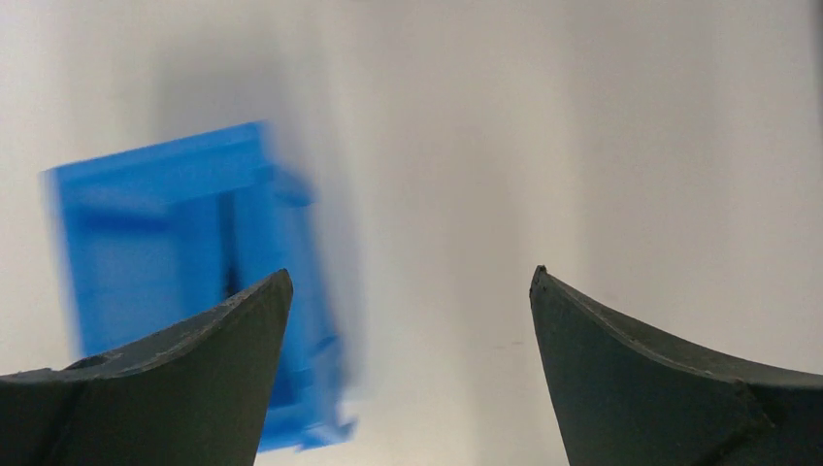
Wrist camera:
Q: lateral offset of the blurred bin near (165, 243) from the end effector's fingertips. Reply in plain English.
Approximately 0.215 meters left.
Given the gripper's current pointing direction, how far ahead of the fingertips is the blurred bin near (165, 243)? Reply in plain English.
0.139 meters forward.
